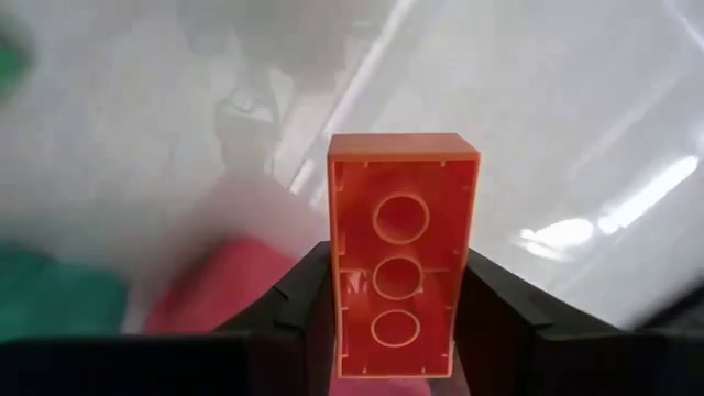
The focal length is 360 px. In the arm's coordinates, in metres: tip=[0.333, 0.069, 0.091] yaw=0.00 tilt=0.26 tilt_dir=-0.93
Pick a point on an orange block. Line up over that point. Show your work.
Orange block: pixel (402, 279)
Where the gripper would land: (386, 258)
Gap right in the picture ≈ -0.003 m
Gap up in the picture ≈ 0.014 m (measured parallel to the ground, though from here the point appears below the landing spot)
Picture right, in the arm's axes = (cos(yaw), sin(yaw)) = (cos(0.00), sin(0.00)) = (1.000, 0.000)
Picture up, in the arm's axes = (-sin(yaw), cos(yaw)) = (0.000, 1.000)
Move = gap right * picture right + gap up * picture up = -0.003 * (1.000, 0.000) + 0.014 * (0.000, 1.000) = (-0.003, 0.014) m
Target = tip + move = (0.333, 0.069) + (-0.003, 0.014) = (0.330, 0.083) m
Length of the move = sqrt((-0.003)^2 + 0.014^2) = 0.014 m
Already lined up (within 0.02 m)? 0.014 < 0.02, so yes
